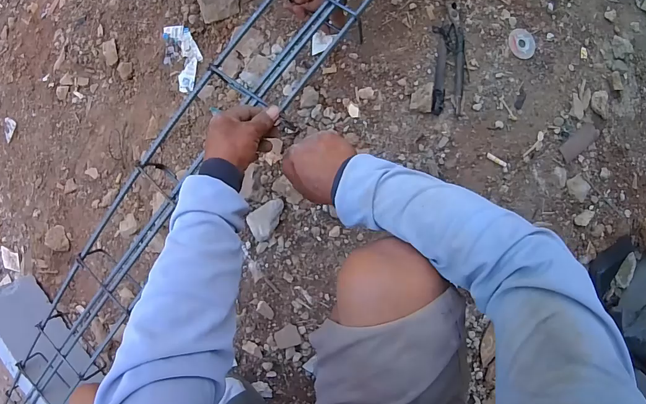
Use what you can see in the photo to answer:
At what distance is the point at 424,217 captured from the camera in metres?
0.342

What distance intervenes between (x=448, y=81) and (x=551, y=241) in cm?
44.8

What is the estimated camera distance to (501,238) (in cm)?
28.3

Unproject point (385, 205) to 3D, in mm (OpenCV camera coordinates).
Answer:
(61, 4, 371)

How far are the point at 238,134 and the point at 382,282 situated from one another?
0.759ft

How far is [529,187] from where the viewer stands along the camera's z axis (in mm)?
630

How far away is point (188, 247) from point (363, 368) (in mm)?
206

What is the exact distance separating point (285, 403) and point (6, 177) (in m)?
0.916

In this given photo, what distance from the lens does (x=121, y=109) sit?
71.5 centimetres

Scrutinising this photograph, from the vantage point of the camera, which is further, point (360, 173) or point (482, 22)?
point (482, 22)

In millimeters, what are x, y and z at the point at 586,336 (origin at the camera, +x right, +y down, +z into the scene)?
(177, 90, 197)

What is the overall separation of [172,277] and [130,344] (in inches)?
2.85

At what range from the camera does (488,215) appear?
30.3 centimetres

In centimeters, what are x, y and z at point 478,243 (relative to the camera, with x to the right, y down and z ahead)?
(13.0, 3.5, 29.8)

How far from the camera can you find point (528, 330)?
9.05 inches

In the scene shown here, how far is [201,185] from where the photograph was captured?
37.0 centimetres

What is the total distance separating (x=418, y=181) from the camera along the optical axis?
1.191 ft

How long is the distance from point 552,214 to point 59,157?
1.063m

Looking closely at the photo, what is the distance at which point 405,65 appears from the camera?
2.128ft
